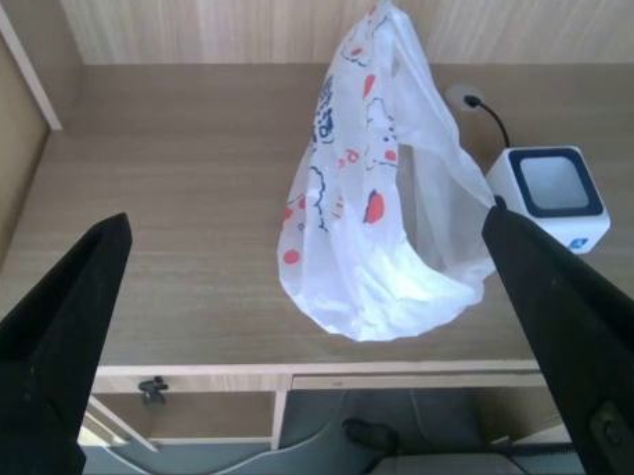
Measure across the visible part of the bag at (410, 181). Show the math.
True span ≈ 20.7 cm
Edges: (307, 150), (490, 205)
Apparent span = √((490 - 307)² + (205 - 150)²) = 191 px
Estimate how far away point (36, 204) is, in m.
0.550
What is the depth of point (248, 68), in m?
0.696
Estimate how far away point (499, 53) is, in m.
0.690
